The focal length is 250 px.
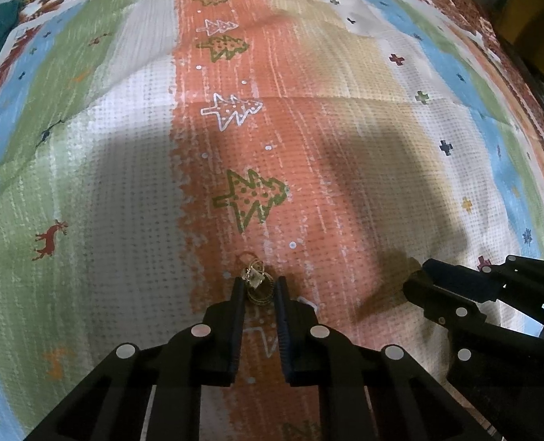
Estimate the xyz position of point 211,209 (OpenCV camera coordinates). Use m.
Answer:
(-0.034, -0.006, 0.134)

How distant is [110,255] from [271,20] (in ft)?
0.880

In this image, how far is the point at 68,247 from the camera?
111mm

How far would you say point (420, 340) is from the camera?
0.128 meters

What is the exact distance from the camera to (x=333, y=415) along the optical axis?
39mm

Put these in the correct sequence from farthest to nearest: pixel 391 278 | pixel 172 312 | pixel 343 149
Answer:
pixel 343 149 → pixel 391 278 → pixel 172 312

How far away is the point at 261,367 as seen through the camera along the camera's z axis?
0.365 ft

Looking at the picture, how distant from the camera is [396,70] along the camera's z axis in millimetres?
203

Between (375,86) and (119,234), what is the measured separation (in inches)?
9.37

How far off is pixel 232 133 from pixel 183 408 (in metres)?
0.149

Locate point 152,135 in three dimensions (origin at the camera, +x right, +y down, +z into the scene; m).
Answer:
(-0.079, -0.057, 0.142)

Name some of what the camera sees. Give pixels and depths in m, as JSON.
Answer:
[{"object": "striped cloth", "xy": [116, 163], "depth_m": 0.131}]

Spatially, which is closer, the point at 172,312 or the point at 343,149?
the point at 172,312

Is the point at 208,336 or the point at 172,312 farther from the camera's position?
the point at 172,312

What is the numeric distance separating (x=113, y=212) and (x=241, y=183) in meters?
0.080

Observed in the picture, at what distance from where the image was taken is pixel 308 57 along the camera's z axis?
0.186 meters

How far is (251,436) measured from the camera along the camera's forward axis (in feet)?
0.315

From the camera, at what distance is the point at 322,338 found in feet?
0.225
